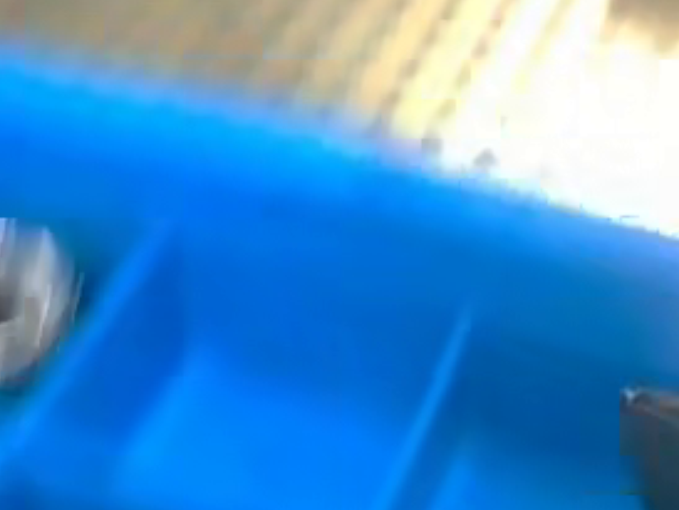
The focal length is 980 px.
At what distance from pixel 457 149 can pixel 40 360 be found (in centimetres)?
12.3

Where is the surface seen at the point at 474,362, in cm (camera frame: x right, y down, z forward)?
(2.2, 1.8, 16.6)

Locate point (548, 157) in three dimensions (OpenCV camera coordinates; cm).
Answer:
(5.0, -2.3, 24.9)

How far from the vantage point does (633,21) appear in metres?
0.287

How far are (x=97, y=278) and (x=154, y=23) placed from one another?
5.11 inches

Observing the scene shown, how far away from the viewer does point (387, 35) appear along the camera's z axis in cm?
28.6

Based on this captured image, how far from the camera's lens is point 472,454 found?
16.8 centimetres

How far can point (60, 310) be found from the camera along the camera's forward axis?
0.177 m

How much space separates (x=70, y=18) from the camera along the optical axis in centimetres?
29.8

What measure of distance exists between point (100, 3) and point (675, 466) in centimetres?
25.2

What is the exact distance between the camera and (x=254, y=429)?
0.176 m

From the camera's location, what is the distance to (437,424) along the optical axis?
15.3 cm

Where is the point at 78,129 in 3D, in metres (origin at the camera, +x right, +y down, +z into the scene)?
(-0.047, -0.022, 0.171)

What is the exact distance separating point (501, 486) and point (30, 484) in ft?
0.252

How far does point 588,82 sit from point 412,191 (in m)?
0.130

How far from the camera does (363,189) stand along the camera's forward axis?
0.158 meters

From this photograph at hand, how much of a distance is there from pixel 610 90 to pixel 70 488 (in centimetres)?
18.2

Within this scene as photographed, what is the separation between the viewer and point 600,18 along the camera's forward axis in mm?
288
